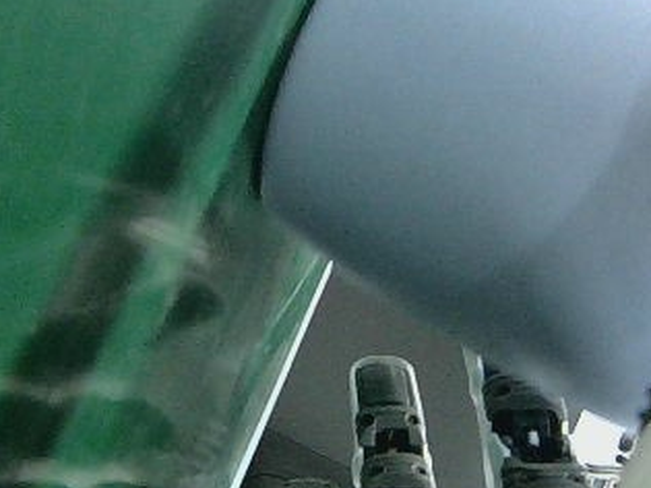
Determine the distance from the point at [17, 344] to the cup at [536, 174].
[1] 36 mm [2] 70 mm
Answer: [2]
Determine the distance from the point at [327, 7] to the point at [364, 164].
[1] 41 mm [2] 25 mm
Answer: [2]
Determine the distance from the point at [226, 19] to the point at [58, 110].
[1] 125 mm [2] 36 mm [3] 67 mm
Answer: [2]
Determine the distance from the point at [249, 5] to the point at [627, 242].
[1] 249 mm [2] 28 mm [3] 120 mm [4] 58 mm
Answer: [4]
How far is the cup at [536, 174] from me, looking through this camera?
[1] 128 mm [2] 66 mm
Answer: [1]
